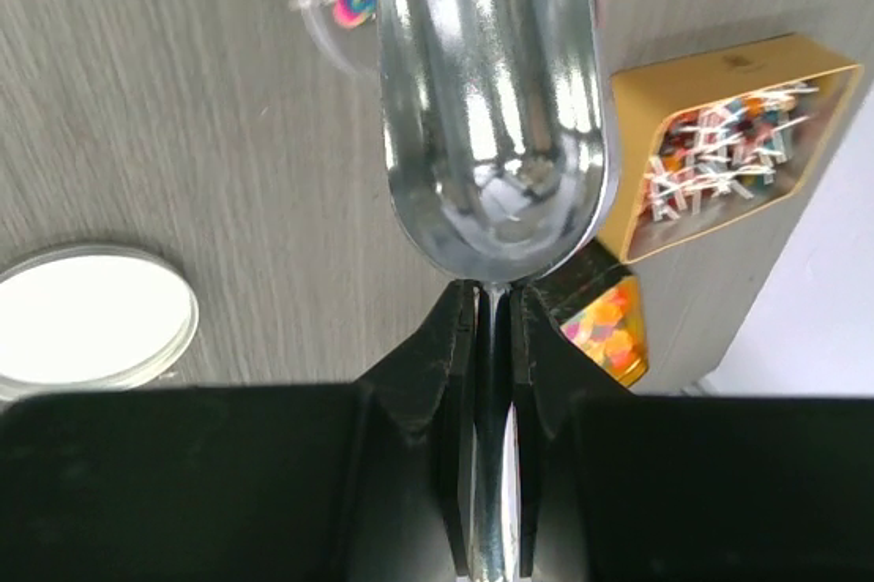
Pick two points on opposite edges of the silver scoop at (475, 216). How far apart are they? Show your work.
Real span ≈ 4.4 cm
Endpoints: (402, 224), (608, 204)
Span in the image = √((608 - 402)² + (224 - 204)²) = 207 px
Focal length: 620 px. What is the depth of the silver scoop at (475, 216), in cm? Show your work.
Distance = focal length × real span / span in the image = 620 × 4.4 / 207 = 13.2 cm
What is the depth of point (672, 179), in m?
0.429
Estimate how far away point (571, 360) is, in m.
0.091
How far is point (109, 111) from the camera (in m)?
0.222
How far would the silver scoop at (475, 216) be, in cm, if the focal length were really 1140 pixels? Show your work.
Distance = focal length × real span / span in the image = 1140 × 4.4 / 207 = 24.2 cm
